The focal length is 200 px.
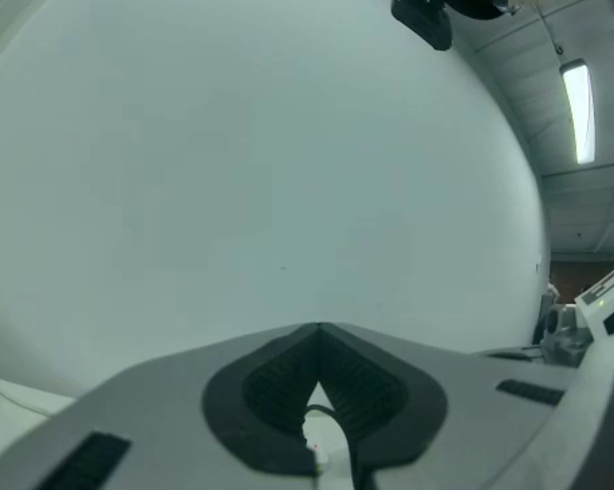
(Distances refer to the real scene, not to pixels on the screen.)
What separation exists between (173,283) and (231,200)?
116mm

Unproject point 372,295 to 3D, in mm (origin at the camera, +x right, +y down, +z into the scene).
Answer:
(106, 84, 322)

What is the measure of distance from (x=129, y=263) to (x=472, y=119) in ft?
2.824

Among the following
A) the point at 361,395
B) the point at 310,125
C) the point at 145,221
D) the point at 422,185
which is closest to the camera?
the point at 361,395

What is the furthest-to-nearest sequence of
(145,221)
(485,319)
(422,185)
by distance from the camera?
1. (485,319)
2. (422,185)
3. (145,221)

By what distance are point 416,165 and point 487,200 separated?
364 millimetres

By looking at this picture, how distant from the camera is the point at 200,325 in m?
0.221

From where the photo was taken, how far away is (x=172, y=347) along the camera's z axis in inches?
8.08

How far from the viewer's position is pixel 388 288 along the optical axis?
1.099 ft

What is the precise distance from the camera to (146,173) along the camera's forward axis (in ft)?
0.602

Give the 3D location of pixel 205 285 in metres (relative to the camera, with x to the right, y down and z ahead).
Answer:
(-0.117, 0.049, 0.223)

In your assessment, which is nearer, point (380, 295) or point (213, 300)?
point (213, 300)

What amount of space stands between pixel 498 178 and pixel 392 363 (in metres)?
0.835

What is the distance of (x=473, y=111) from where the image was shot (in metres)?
0.453

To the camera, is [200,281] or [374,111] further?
[374,111]

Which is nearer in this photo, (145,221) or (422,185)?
(145,221)

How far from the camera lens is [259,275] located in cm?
25.0

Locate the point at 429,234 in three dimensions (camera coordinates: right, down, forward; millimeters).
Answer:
(252, -17, 375)

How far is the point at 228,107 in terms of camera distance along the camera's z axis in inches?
8.35

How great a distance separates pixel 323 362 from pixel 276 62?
0.357m

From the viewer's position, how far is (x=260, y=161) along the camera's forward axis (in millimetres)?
237

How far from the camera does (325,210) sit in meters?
0.280

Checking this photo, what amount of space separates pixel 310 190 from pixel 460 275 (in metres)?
0.442
